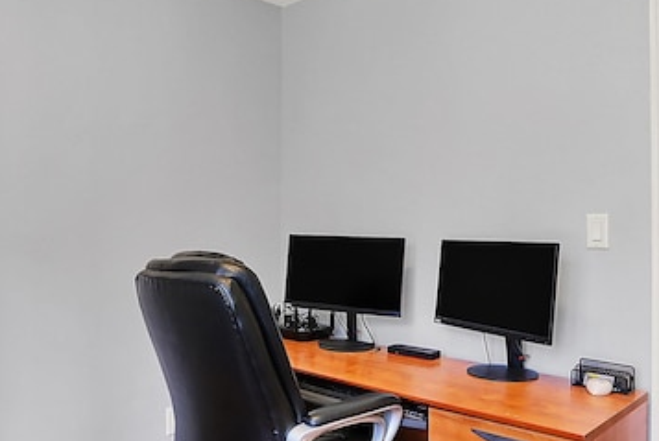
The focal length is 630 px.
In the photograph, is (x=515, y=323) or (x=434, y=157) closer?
(x=515, y=323)

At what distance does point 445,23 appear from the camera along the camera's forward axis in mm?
2769

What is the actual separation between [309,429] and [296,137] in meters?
1.96

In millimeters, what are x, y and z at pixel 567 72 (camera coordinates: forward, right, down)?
(2396, 876, -547)

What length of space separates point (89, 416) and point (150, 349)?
0.38m

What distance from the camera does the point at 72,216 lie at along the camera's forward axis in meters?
2.56

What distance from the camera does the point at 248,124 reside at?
3289 millimetres

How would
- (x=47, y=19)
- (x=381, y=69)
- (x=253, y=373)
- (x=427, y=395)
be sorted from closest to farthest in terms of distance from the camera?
1. (x=253, y=373)
2. (x=427, y=395)
3. (x=47, y=19)
4. (x=381, y=69)

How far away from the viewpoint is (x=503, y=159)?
2.57 m

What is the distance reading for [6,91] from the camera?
2.36 metres

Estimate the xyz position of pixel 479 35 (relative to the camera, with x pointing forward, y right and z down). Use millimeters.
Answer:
(2653, 613, -764)

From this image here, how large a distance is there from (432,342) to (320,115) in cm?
128

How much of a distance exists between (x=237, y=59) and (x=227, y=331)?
197 cm

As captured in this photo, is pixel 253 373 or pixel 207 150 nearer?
pixel 253 373

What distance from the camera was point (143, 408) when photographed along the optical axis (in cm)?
281

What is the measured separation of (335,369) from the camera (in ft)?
7.98

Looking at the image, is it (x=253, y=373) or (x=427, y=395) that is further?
(x=427, y=395)

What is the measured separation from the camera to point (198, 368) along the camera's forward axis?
1.75 metres

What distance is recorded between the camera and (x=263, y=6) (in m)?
3.37

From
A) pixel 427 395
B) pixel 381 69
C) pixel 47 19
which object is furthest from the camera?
pixel 381 69

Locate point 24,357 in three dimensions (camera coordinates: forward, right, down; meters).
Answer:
(2.40, -1.20, 0.54)

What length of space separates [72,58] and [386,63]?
1.40 metres

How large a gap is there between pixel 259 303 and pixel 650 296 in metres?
1.37
